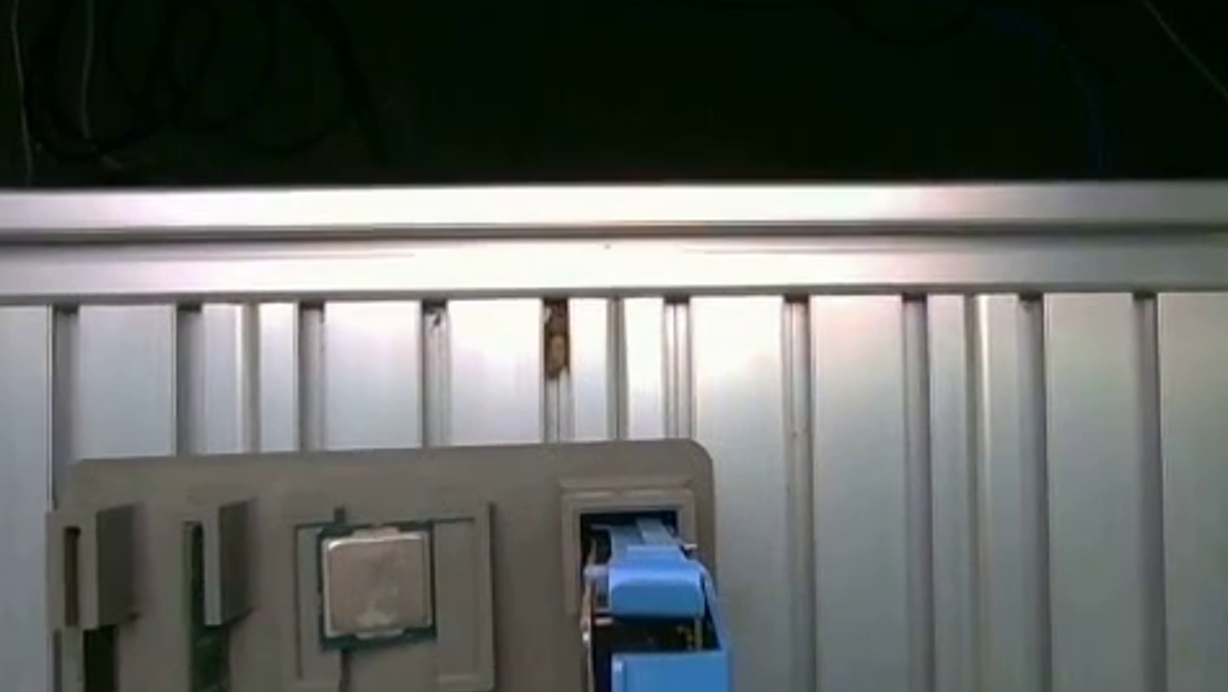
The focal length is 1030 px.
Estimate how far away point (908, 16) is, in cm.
118.9
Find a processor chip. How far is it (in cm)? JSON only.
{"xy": [379, 568], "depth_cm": 31.5}
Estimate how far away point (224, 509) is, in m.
0.304
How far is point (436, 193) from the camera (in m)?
0.337
